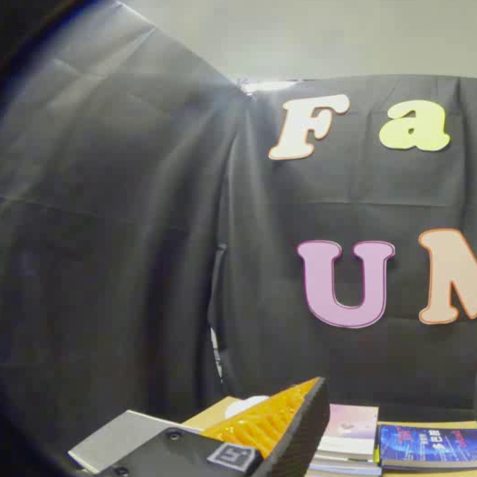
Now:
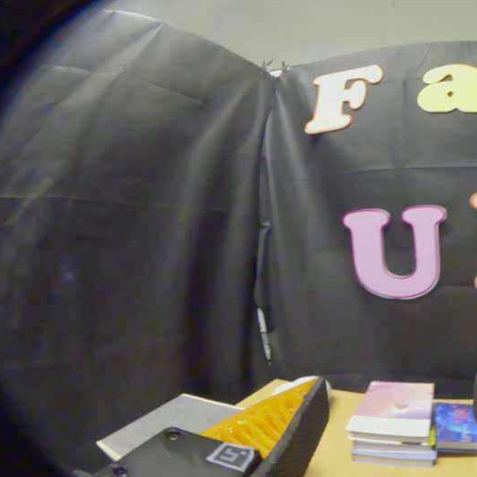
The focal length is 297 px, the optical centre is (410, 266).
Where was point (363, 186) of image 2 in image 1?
[318, 217]
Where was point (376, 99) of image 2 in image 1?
[339, 130]
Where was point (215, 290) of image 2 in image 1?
[172, 309]
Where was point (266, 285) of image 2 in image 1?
[219, 306]
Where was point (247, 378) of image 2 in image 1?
[200, 394]
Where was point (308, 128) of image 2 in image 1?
[271, 153]
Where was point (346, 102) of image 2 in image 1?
[311, 131]
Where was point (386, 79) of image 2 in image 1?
[352, 110]
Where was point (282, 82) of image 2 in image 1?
[253, 103]
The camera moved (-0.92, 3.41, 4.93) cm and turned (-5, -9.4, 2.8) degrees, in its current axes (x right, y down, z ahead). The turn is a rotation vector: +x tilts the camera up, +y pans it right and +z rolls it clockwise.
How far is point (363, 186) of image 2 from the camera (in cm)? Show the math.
In image 1: (318, 217)
Lens distortion: too large to triangulate
Depth ≈ 90.7 cm
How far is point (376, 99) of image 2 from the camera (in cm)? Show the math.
In image 1: (339, 130)
Lens distortion: too large to triangulate
Depth ≈ 88.7 cm
